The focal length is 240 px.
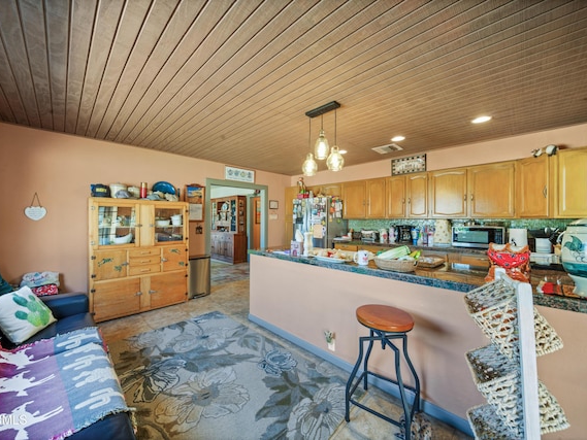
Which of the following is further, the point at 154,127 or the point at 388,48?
the point at 154,127

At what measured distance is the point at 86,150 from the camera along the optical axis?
131 inches

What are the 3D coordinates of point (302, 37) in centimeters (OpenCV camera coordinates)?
(5, -116, 155)

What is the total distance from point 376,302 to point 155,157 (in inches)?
156

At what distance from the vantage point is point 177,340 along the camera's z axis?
8.55 ft

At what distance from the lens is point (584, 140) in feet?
9.76

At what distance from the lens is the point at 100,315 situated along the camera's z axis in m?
3.06

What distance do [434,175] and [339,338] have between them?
3.11m

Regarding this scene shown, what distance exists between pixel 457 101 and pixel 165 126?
322 cm

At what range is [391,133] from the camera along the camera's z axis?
130 inches

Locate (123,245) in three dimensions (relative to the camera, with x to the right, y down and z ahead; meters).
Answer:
(-2.38, 0.36, 3.28)

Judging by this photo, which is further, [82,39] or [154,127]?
[154,127]

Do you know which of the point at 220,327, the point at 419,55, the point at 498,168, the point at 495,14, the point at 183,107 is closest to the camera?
the point at 495,14

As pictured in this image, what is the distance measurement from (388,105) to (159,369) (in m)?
3.30

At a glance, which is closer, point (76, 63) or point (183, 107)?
point (76, 63)

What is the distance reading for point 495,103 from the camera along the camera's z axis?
2467mm

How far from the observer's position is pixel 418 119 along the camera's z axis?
2837mm

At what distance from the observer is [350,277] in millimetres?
2141

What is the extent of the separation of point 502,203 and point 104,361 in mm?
4621

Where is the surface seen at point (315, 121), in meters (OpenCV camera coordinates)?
(0.24, -1.17, 2.88)

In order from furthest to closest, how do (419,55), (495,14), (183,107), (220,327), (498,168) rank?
1. (498,168)
2. (220,327)
3. (183,107)
4. (419,55)
5. (495,14)

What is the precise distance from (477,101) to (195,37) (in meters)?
2.55

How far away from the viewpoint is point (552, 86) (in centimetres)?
214
